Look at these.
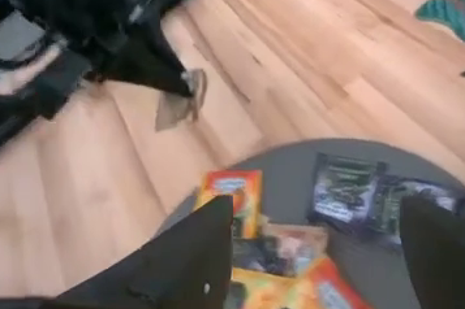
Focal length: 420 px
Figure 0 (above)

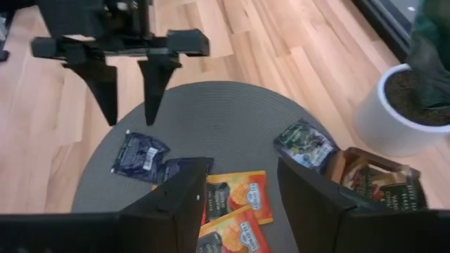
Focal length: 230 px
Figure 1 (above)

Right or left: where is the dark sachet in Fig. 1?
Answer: left
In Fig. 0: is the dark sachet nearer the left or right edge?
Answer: right
